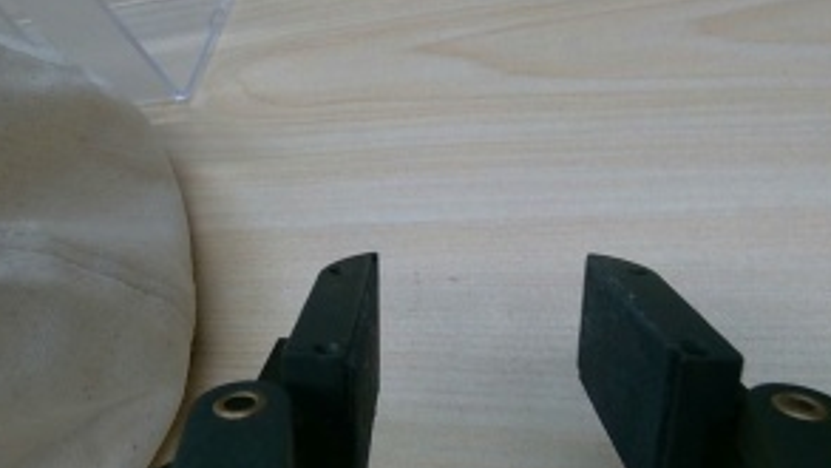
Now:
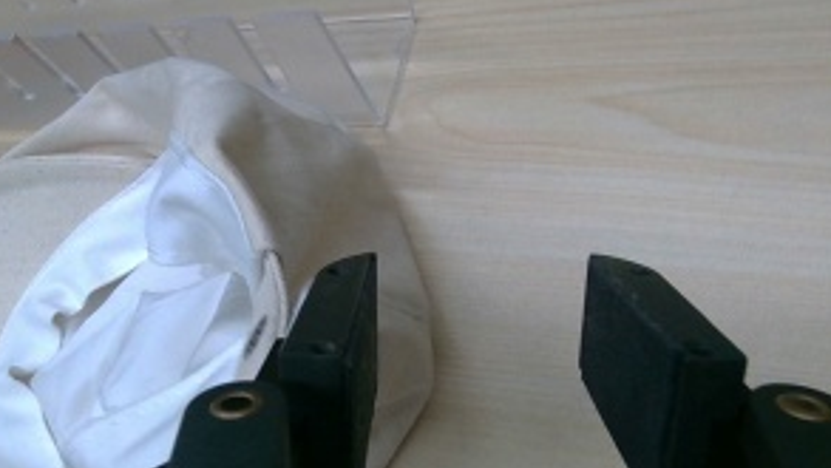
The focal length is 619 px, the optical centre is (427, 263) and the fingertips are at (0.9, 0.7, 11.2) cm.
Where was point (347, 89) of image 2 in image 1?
[139, 65]
